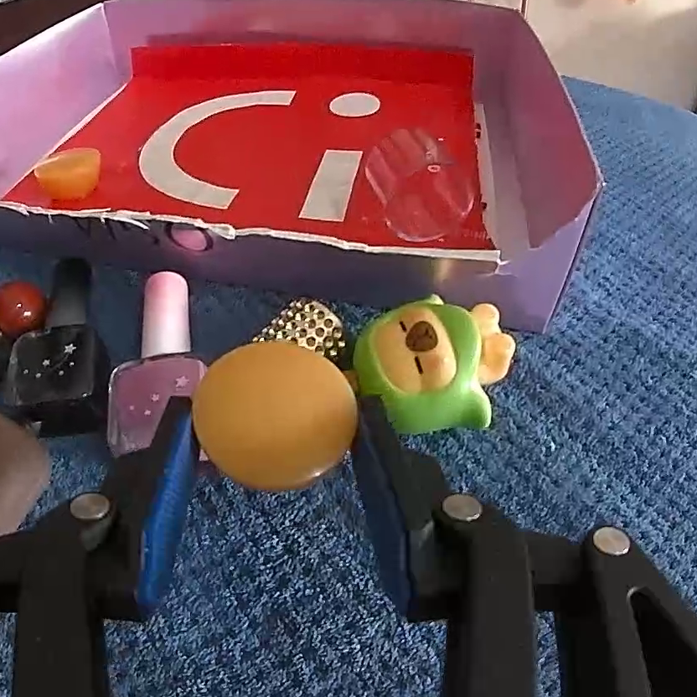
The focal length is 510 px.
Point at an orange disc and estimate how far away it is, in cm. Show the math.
Pixel: (273, 408)
Endpoints: (207, 369), (339, 460)
Size in the image = √((339 - 207)² + (460 - 369)²) = 160 px
True size ≈ 3.8 cm
Depth = focal length · true size / size in the image = 510 · 3.8 / 160 = 12.1 cm
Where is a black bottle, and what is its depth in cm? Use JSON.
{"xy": [54, 385], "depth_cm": 15.4}
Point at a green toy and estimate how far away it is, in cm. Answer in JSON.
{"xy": [427, 358], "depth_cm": 13.7}
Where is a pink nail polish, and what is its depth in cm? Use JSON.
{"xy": [167, 370], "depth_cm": 15.6}
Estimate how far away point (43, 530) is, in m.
0.068
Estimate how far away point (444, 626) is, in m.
0.108
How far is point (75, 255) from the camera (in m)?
0.217
